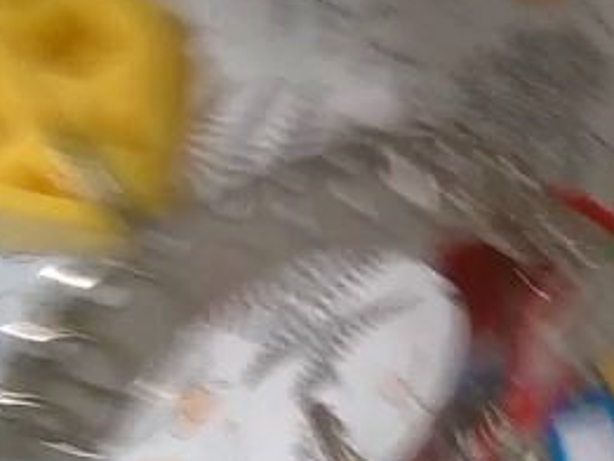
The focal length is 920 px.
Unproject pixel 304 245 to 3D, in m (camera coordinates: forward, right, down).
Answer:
(0.313, 0.000, 0.005)

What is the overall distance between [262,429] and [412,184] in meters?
0.092

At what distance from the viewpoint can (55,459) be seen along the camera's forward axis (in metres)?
0.320

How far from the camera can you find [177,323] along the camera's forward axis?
0.323 m

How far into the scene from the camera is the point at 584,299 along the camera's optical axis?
0.261 m

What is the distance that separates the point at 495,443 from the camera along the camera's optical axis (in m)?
0.255

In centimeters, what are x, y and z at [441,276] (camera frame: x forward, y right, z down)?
(28.6, 4.2, 1.4)

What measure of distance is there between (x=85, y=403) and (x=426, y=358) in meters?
0.121

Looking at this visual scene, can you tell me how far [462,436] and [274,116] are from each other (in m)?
0.143

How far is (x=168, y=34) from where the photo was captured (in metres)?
0.144

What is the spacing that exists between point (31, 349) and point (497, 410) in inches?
6.86

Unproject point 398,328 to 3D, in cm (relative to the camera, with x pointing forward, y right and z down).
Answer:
(28.4, 2.9, 3.0)

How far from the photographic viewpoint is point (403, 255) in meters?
0.295

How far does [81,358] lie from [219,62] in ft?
0.407

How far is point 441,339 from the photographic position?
0.907ft

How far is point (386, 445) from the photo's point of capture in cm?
27.0

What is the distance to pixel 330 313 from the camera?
0.976 ft
